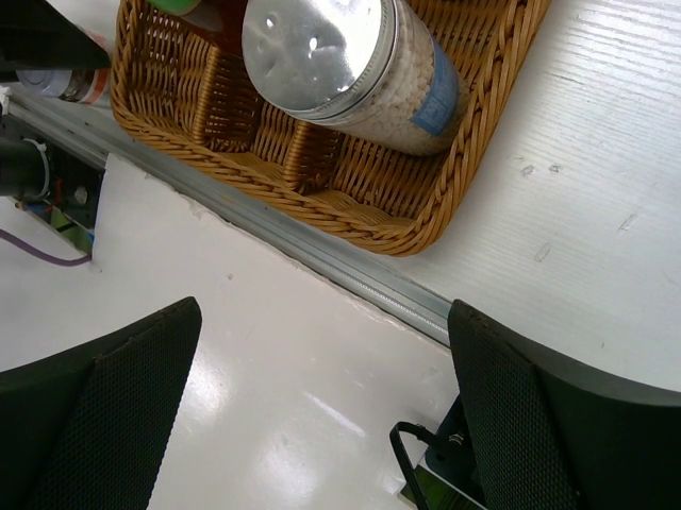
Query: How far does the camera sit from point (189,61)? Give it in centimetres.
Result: 36.0 cm
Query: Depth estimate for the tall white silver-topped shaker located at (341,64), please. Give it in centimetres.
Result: 13.5 cm
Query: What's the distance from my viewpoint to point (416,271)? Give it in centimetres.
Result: 29.9 cm
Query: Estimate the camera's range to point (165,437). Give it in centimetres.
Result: 12.2 cm
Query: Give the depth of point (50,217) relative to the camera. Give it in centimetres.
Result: 49.6 cm
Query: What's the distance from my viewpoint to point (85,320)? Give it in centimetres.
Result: 49.1 cm
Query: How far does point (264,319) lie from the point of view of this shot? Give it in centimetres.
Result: 36.4 cm
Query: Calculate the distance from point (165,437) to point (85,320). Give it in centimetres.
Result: 44.7 cm
